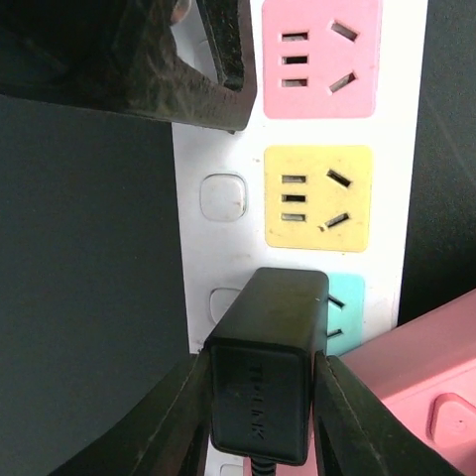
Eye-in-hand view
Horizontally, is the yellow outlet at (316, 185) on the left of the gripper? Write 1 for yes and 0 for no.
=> 0
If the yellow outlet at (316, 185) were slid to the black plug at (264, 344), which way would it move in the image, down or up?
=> Down
